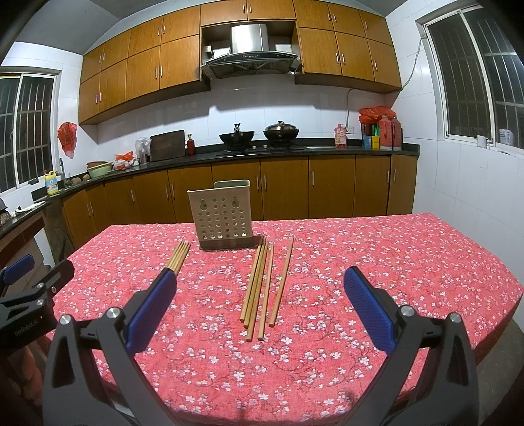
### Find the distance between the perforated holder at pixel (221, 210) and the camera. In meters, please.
Its depth is about 0.425 meters.

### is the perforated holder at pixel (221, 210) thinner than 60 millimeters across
No

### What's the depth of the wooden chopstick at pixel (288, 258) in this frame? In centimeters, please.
40.3 centimeters from the camera.

